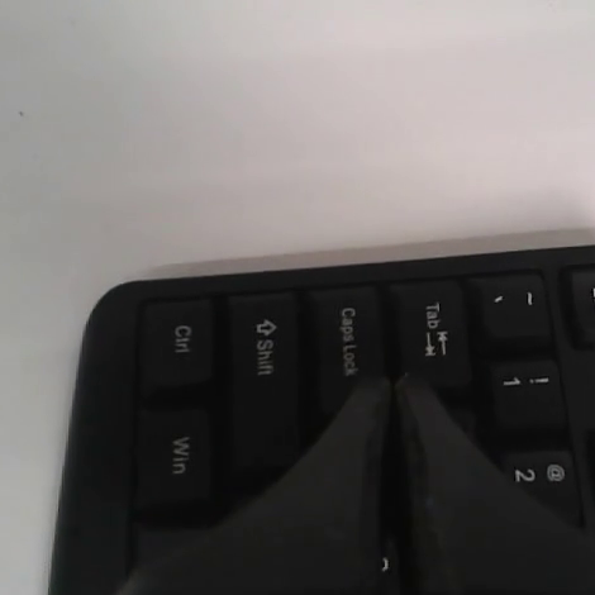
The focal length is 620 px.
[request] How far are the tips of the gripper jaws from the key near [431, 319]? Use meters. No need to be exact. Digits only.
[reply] 0.03
